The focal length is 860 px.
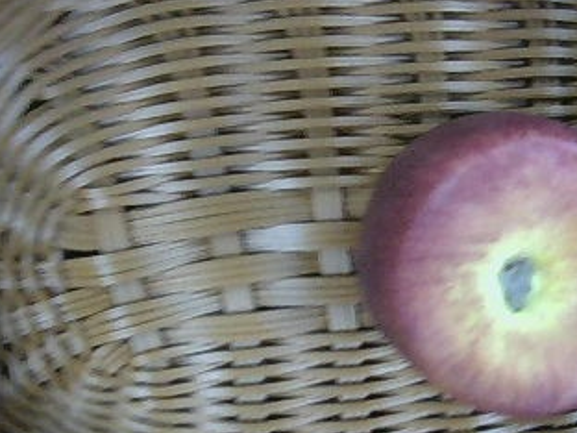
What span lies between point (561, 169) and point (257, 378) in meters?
0.111

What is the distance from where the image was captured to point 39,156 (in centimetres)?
24.1

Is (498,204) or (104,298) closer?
(498,204)

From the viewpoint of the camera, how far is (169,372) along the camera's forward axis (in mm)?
250

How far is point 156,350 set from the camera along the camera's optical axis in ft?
0.816

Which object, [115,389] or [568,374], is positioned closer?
[568,374]

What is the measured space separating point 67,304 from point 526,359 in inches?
5.10

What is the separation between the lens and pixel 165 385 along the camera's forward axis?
0.250 meters

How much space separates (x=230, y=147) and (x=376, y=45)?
0.050m

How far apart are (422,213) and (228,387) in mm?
93

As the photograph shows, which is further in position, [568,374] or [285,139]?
[285,139]

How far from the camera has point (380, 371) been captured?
0.254m

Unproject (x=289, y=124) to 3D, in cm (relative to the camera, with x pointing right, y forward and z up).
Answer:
(0.0, 24.5, 2.6)

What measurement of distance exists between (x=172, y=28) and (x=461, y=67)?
0.082m

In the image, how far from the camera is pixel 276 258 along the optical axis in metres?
0.249

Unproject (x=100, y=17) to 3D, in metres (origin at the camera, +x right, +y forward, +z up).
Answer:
(-0.050, 0.237, 0.053)

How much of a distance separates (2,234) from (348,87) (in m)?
0.106

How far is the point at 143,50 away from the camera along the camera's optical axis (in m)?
0.238

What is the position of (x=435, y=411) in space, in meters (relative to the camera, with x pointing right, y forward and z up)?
(0.045, 0.258, -0.060)

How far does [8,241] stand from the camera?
0.799 ft

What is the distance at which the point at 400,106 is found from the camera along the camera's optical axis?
0.248 m
